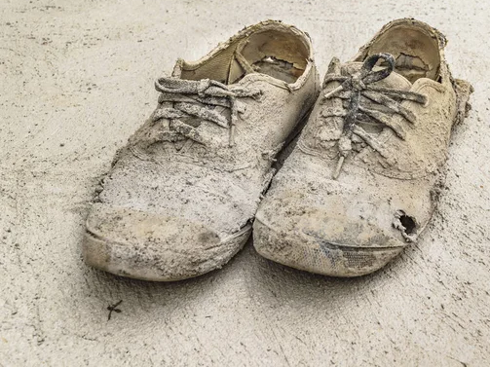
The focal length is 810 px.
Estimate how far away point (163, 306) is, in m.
0.488
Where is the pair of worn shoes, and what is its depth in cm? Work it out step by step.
Position in the image: (312, 141)
Edge pixels: (87, 223), (470, 91)
Apparent size = sqrt((470 - 87)^2 + (223 - 91)^2) = 405 px
Actual size ≈ 26.1 cm
Depth = focal length * actual size / apparent size = 810 * 26.1 / 405 = 52.2 cm
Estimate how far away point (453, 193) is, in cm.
55.5
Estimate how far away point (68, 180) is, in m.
0.562
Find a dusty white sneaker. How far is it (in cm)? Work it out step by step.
Position in the image: (203, 157)
Edge pixels: (117, 274), (296, 28)
Apparent size = sqrt((296 - 117)^2 + (274 - 28)^2) = 304 px
Actual size ≈ 19.5 cm
Depth = focal length * actual size / apparent size = 810 * 19.5 / 304 = 52.0 cm
